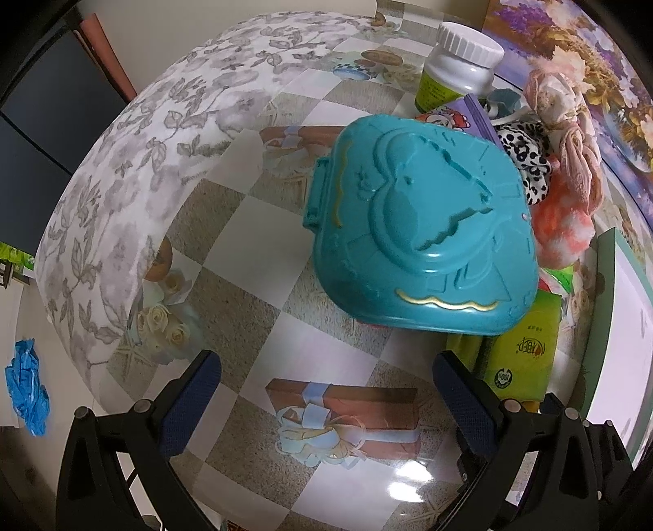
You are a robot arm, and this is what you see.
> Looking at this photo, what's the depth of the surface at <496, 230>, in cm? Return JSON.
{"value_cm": 6.7}
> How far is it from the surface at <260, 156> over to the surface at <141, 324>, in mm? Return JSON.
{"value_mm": 166}
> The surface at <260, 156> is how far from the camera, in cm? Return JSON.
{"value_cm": 18.2}
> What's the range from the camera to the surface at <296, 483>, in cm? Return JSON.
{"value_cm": 12.5}
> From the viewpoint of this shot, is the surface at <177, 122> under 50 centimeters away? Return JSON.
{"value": true}
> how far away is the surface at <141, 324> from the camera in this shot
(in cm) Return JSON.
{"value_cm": 15.5}
